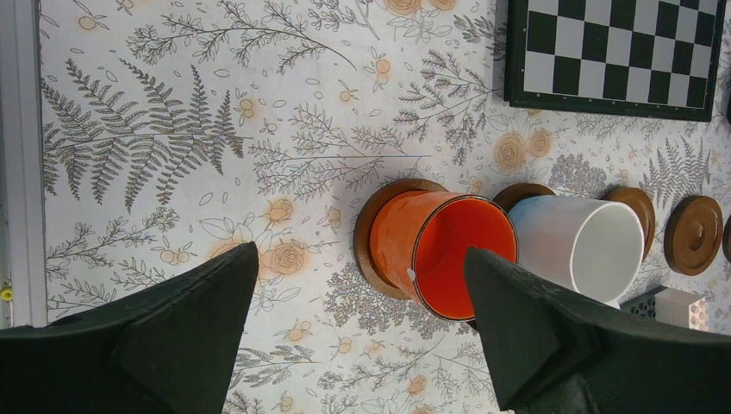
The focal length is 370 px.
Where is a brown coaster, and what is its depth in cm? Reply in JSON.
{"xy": [694, 230], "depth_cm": 49.3}
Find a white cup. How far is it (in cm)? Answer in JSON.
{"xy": [605, 250], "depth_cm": 33.9}
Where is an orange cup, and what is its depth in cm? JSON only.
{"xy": [434, 241], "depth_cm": 33.4}
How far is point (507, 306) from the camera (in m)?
0.109
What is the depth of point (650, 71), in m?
0.404
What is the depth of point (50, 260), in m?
0.243
